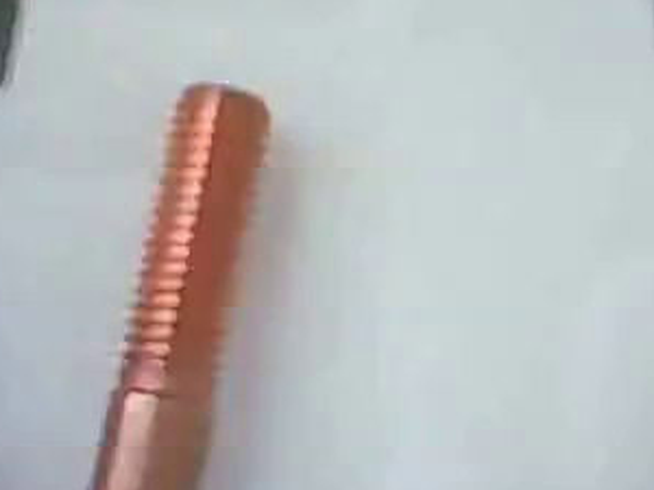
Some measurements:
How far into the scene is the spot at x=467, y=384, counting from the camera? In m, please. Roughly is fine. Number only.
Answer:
0.22
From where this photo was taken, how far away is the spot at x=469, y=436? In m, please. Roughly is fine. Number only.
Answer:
0.22
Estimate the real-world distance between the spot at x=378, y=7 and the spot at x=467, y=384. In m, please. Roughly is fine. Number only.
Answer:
0.08
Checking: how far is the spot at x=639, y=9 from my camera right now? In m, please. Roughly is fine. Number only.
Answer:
0.21
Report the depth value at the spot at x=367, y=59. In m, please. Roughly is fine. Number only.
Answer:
0.21
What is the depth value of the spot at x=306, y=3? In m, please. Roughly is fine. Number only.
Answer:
0.21
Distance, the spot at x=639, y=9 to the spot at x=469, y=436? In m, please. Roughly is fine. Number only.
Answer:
0.10
